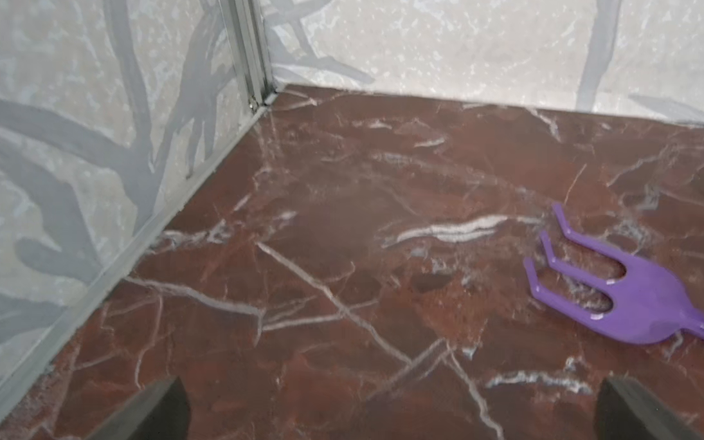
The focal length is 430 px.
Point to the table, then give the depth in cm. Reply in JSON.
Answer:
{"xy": [375, 207], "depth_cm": 34.6}

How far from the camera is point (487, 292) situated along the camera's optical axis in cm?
28.3

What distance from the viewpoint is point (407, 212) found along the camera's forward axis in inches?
13.33

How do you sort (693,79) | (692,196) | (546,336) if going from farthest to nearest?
(693,79)
(692,196)
(546,336)

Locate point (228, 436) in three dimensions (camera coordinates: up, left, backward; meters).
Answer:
(-0.099, 0.060, -0.240)

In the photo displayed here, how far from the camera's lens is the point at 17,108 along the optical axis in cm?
30.1

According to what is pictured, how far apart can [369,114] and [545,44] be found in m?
0.199

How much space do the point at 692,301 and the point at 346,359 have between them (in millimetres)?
218

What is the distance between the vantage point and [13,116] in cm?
30.0

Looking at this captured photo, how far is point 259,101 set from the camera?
1.742 feet

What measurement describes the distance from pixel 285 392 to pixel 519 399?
0.125m

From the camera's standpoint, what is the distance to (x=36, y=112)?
12.30 inches

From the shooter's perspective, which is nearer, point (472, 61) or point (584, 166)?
point (584, 166)

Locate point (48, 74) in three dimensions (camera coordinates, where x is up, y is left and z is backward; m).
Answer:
(0.098, 0.212, -0.314)

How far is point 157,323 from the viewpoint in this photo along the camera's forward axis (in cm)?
29.0

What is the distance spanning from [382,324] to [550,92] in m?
0.330

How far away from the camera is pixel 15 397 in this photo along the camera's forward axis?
0.264 metres

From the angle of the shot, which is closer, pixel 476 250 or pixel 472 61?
pixel 476 250
